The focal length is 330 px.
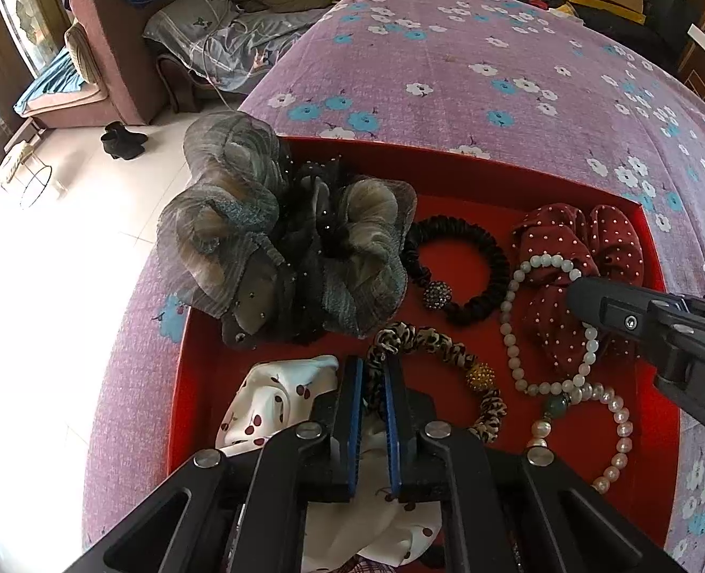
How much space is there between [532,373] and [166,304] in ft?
0.61

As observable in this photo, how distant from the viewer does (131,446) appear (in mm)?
124

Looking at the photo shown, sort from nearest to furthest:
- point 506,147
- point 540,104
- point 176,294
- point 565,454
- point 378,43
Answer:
point 176,294 → point 565,454 → point 506,147 → point 540,104 → point 378,43

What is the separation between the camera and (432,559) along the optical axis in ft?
0.34

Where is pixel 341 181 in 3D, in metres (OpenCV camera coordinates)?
(-0.005, -0.045, 0.136)

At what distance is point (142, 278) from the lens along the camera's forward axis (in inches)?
6.34

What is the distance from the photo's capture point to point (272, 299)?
105mm

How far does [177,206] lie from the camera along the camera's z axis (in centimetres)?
9.5

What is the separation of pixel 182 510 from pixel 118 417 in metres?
0.12

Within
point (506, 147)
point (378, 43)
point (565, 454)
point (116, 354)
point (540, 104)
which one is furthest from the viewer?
point (378, 43)

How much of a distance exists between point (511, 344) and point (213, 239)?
132mm

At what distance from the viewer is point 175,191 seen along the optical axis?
1.13 meters

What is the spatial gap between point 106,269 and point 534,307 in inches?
54.15

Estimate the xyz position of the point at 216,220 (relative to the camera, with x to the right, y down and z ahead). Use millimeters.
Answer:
(-44, -21, 98)

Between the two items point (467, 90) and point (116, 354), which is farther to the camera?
point (467, 90)

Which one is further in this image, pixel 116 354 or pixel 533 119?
pixel 533 119

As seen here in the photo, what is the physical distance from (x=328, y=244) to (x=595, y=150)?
0.807ft

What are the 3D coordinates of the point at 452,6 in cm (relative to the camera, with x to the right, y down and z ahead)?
(12.6, -37.4, 30.6)

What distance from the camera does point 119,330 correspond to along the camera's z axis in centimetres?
15.2

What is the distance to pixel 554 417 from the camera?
0.411ft

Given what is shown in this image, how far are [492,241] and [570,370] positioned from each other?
0.246 ft

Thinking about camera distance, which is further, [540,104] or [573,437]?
[540,104]

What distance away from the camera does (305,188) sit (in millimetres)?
127
